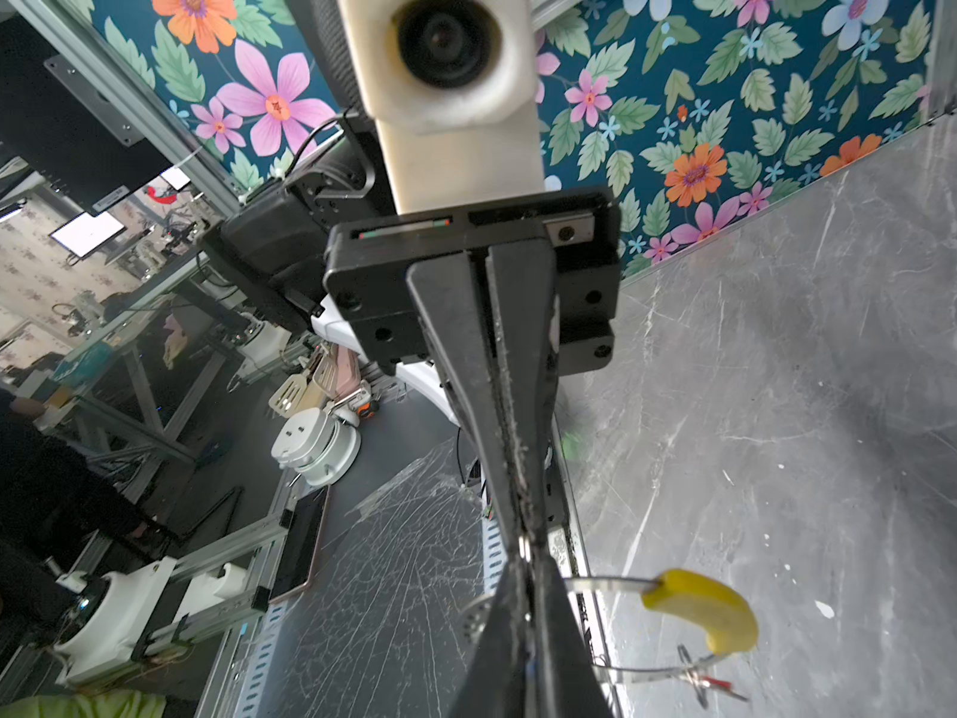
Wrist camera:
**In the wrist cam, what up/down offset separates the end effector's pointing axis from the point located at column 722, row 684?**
11.1 inches down.

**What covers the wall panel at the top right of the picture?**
It is covered with a dark teal floral pattern of pink, orange and blue flowers with green leaves.

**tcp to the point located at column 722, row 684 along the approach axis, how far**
4.3 inches.

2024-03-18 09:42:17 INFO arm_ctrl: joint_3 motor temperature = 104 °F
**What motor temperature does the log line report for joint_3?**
104 °F

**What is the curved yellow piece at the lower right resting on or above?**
It is over the scratched grey tabletop surface.

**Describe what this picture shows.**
A black two-fingered robot gripper points down over scratched grey work surfaces, with a floral panel behind it and a workshop with frames and screens on the left.

